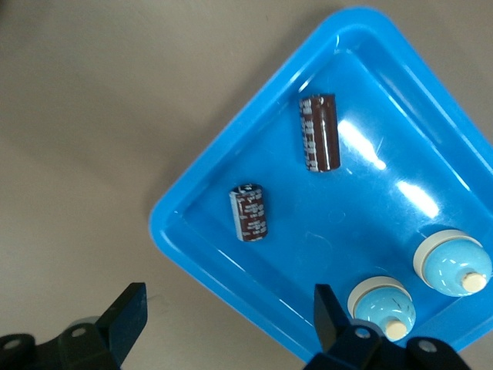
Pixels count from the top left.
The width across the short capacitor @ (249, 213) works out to 1.1 in.
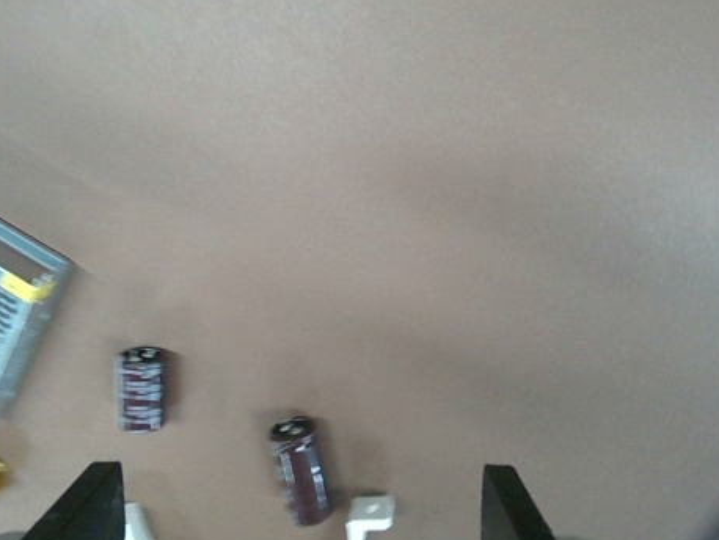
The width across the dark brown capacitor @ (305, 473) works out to 1.1 in.
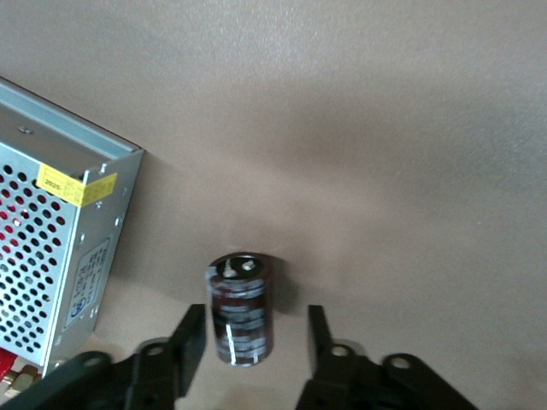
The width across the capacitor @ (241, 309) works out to 1.1 in.
